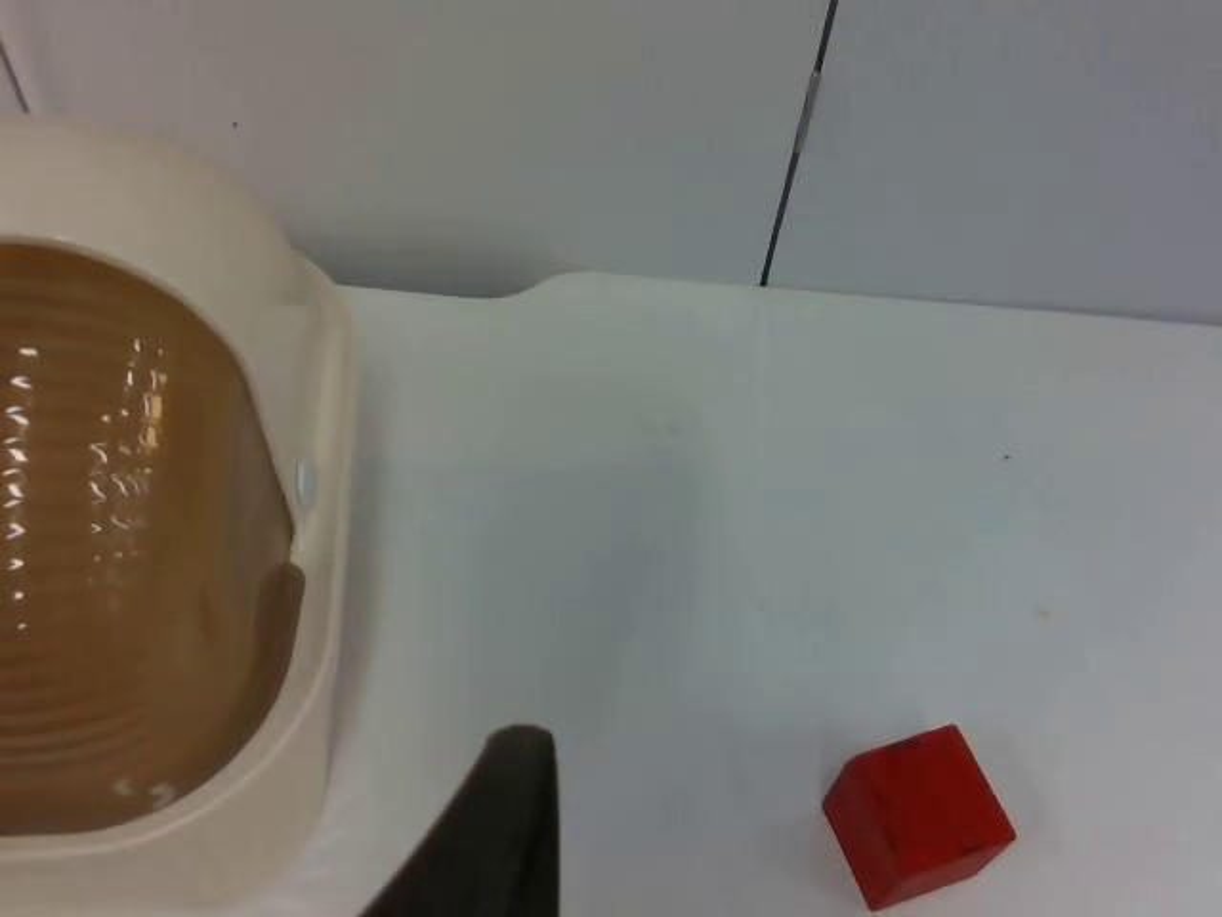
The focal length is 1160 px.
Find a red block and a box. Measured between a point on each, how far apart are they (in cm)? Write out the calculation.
Red block: at (917, 816), depth ≈ 45.1 cm
Box: at (316, 480), depth ≈ 40.1 cm
Gap in the image plane ≈ 25.5 cm
Depth gap = 45.1 - 40.1 = 5.0 cm
Distance = √(gap in the image plane² + depth gap²) = √(25.5² + 5.0²) = 26.0 cm
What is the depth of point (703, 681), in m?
0.538
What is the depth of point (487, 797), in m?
0.097
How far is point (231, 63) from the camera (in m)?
0.582
